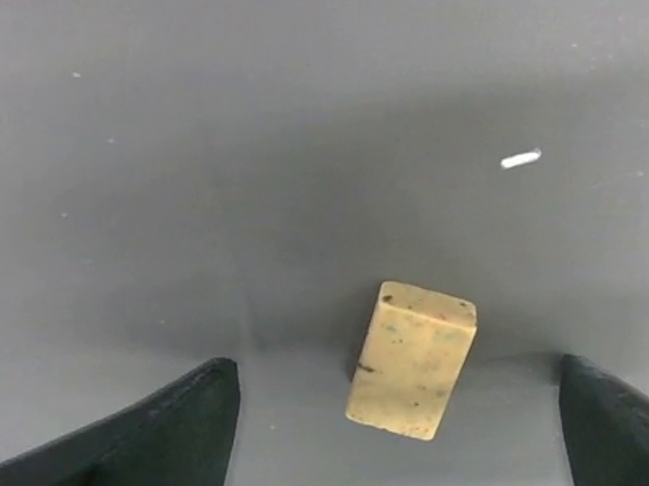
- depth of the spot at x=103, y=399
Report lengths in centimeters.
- 17.0 centimeters
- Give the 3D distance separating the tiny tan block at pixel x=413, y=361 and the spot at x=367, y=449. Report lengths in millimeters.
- 40 millimeters
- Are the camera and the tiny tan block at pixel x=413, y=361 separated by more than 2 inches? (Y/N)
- Y
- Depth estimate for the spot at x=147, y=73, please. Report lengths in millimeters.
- 134 millimeters
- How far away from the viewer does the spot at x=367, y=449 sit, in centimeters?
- 16.2 centimeters
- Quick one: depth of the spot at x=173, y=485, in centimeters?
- 10.7 centimeters
